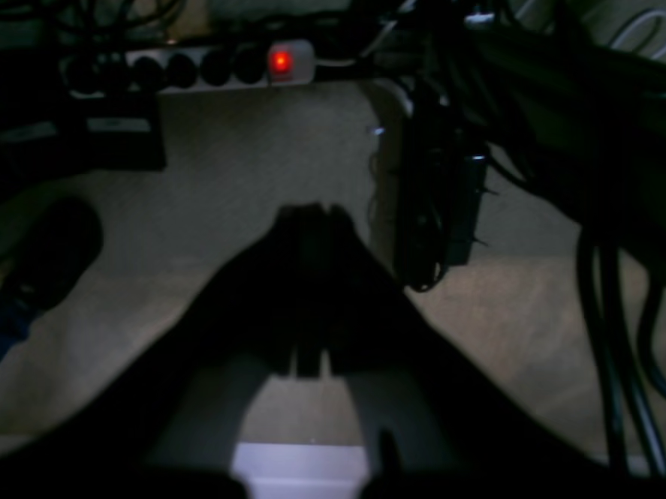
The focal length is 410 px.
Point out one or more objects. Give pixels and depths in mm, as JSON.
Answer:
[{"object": "power strip", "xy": [221, 66], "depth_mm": 491}]

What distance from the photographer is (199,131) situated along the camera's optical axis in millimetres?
607

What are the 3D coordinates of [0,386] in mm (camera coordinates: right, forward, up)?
(-815, 929, -335)

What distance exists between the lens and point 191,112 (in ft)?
1.947

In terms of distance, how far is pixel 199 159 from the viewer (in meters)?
0.630

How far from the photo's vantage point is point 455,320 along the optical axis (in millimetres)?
849

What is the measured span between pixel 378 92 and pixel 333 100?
0.065 metres

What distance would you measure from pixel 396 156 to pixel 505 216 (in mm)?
233

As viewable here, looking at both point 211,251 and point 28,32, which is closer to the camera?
point 28,32

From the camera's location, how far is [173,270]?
0.745 meters

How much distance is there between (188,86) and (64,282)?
401mm

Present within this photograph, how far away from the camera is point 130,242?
2.332ft

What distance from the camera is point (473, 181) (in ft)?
1.920

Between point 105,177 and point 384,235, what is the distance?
0.473 m

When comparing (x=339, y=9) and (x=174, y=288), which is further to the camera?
(x=174, y=288)

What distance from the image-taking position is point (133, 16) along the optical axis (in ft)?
1.693

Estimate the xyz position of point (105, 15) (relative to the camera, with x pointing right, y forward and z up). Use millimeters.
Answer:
(-297, 514, 306)
